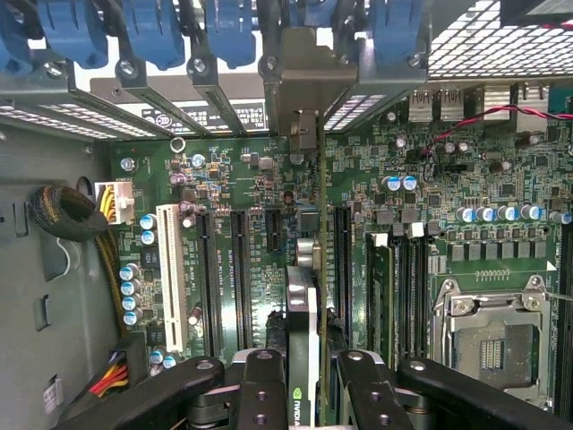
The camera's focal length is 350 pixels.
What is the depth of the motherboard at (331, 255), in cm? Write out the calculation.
True size ~ 27.6 cm
Edges: (119, 245), (562, 266)
Size in pixels = sqrt((562 - 119)**2 + (266 - 245)**2) = 443 px
Distance from the camera = focal length * true size / size in pixels = 350 * 27.6 / 443 = 21.8 cm
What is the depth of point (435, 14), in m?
0.099
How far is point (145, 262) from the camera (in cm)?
21.1
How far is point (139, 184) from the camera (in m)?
0.209
